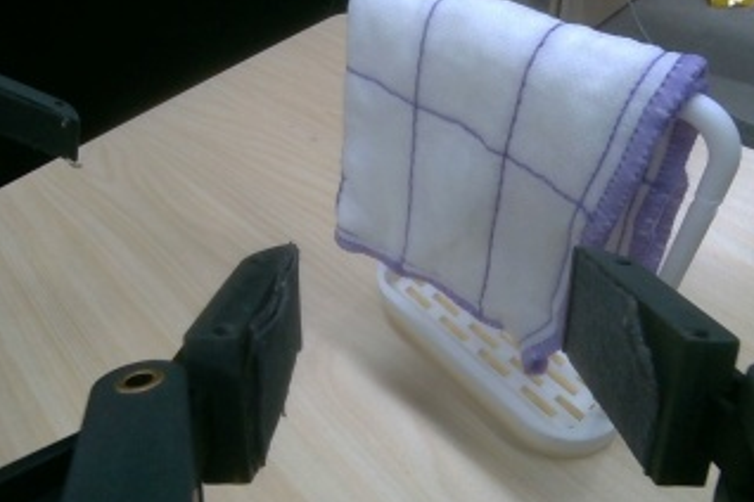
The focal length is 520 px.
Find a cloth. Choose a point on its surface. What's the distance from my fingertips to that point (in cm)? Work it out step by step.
Where the fingertips would meet: at (426, 276), depth ≈ 11.2 cm
Cloth: at (489, 164), depth ≈ 18.6 cm
Ahead = object depth − fingertip depth = 18.6 − 11.2 = 7.4 cm
Right of the fingertips ≈ 2.9 cm
Down from the fingertips ≈ -3.6 cm
Distance = √(ahead² + right² + down²) = √(7.4² + 2.9² + (-3.6)²) = 8.7 cm
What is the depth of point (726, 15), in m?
1.762
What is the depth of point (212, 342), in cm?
6.7
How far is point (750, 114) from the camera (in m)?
1.410
